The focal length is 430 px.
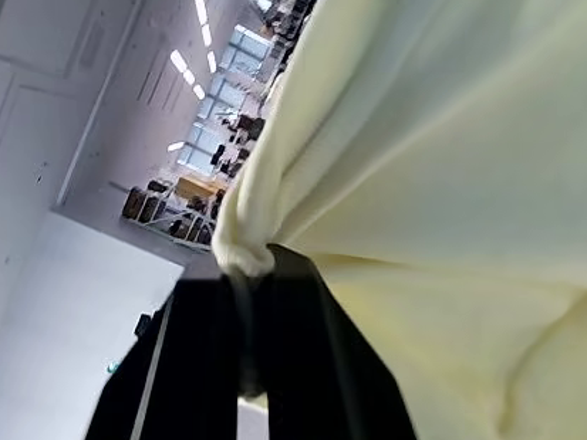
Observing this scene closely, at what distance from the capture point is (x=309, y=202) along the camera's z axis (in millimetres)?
94

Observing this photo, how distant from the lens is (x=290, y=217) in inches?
3.63

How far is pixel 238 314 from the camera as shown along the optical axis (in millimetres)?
75

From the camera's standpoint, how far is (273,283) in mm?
76

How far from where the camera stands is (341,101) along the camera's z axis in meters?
0.09

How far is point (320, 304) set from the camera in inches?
2.82

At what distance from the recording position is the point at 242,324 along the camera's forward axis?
0.08 meters
